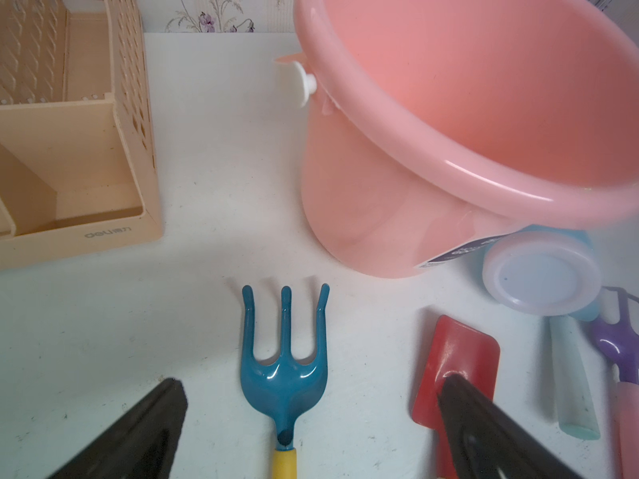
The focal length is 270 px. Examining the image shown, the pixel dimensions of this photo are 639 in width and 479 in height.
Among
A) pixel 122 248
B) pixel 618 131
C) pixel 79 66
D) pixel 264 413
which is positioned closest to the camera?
pixel 618 131

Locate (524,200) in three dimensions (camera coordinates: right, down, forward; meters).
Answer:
(0.077, -0.014, 0.103)

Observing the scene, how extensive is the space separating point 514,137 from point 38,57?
1.416ft

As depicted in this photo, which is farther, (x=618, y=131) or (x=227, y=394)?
(x=227, y=394)

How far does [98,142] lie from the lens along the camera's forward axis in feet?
0.670

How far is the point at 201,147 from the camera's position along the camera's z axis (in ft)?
0.968

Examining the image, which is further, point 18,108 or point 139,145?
point 139,145

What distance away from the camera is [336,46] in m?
0.110

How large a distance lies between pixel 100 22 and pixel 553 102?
496mm

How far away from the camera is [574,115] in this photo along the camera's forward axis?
0.602 ft

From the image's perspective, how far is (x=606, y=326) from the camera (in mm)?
293

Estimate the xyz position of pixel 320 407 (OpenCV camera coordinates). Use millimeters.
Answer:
(1, 129, 222)

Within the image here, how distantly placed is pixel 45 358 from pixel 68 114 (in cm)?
16.7

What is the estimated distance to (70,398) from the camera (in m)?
0.191

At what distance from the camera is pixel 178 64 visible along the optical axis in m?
0.336

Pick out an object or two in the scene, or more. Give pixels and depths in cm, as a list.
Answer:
- red trowel (456, 356): 25.0 cm
- blue fork (284, 369): 22.0 cm

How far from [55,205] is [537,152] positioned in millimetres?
394

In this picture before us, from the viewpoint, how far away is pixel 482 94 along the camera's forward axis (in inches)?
8.94
